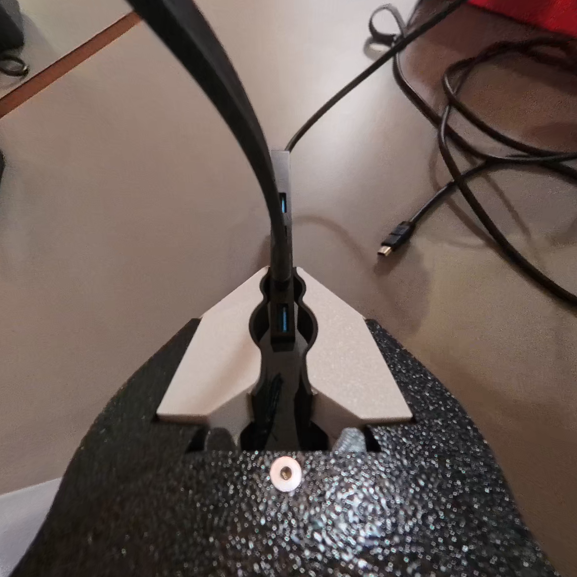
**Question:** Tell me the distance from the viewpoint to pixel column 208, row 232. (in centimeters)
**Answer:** 18.0 centimeters.

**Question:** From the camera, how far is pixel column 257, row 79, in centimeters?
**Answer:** 23.5 centimeters.

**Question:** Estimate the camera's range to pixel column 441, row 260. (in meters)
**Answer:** 0.175 meters.

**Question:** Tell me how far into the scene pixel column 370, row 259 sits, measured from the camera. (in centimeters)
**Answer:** 17.5 centimeters.

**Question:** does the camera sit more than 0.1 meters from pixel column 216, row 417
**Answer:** Nope.

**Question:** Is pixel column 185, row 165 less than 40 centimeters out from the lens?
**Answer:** Yep.

